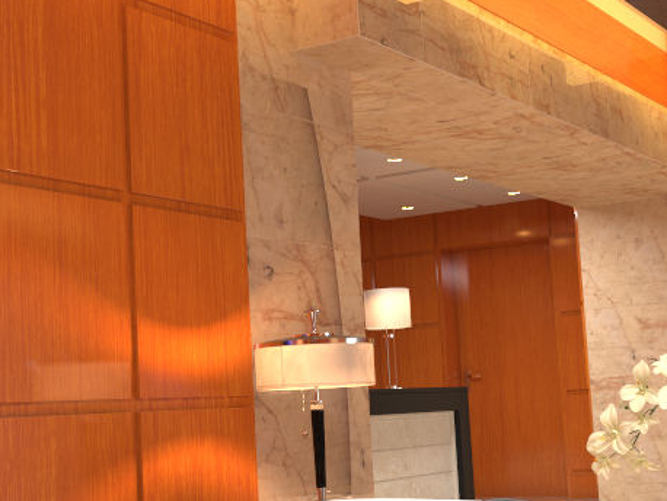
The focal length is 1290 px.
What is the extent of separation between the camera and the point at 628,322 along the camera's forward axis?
38.0ft

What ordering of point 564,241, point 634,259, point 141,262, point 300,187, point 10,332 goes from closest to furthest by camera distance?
point 10,332 < point 141,262 < point 300,187 < point 634,259 < point 564,241

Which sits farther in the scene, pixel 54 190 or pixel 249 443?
pixel 249 443

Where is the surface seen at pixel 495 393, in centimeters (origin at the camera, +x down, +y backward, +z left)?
(155, -1402, -175)

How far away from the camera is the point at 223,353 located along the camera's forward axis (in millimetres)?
5373

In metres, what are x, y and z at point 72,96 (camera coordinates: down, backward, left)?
(-0.57, -4.74, 0.97)

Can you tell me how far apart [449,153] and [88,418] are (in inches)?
191

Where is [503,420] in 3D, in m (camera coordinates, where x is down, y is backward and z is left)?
(1.82, -13.94, -1.82)

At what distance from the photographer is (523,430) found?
45.3ft

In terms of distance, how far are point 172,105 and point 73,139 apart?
25.2 inches

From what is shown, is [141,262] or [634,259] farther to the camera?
[634,259]

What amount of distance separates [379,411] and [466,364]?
478 cm

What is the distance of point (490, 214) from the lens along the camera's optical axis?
13.8m

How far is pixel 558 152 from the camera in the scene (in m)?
9.18

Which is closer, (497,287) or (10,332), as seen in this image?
(10,332)

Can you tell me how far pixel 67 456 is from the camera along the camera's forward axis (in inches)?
178

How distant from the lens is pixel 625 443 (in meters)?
2.08

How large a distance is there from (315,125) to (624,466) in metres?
6.37

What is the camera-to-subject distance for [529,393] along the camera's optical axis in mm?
13817

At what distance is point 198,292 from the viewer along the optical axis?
5.28 meters

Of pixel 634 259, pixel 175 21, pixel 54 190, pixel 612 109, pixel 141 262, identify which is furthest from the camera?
pixel 634 259

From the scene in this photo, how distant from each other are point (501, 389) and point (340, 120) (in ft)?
26.2

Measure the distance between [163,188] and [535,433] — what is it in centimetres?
930
